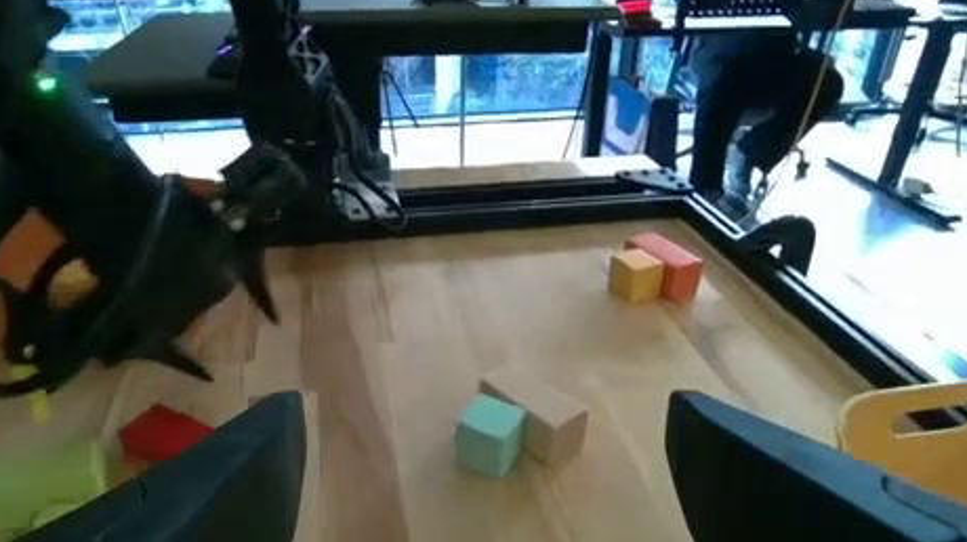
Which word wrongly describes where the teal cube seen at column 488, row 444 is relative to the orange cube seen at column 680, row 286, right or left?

Right.

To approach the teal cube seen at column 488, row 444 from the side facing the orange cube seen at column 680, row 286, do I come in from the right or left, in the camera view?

Right.

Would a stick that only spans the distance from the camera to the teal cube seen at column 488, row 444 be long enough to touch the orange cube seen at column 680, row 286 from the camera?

No.

